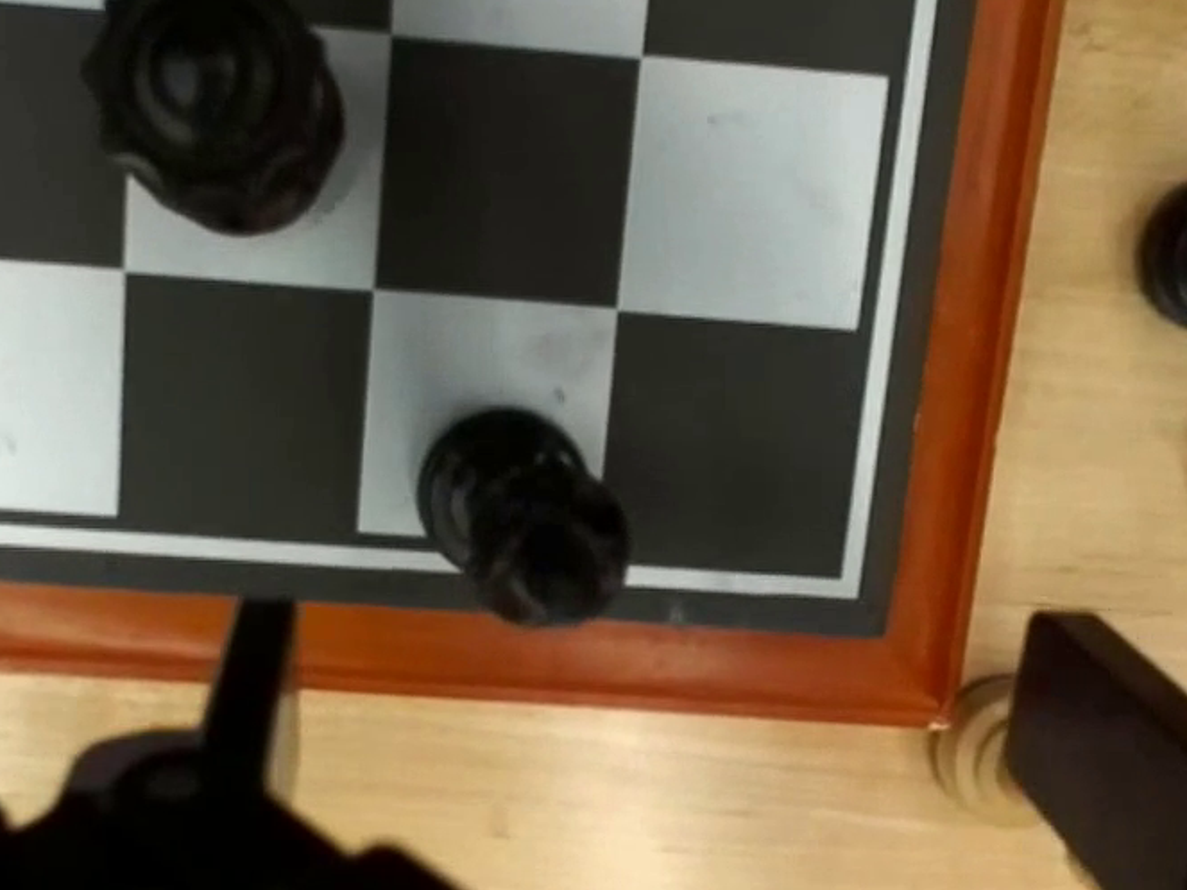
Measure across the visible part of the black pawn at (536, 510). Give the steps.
True size ~ 2.3 cm
Endpoints: (460, 572), (588, 469)
Size in pixels = sqrt((588 - 460)**2 + (572 - 469)**2) = 164 px
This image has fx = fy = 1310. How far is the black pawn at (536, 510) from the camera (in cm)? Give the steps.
Depth = focal length * true size / size in pixels = 1310 * 2.3 / 164 = 18.4 cm
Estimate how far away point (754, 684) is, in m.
0.243
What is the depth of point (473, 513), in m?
0.189
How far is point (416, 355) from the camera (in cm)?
21.6
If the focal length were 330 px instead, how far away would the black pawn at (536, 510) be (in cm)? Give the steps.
Depth = focal length * true size / size in pixels = 330 * 2.3 / 164 = 4.6 cm
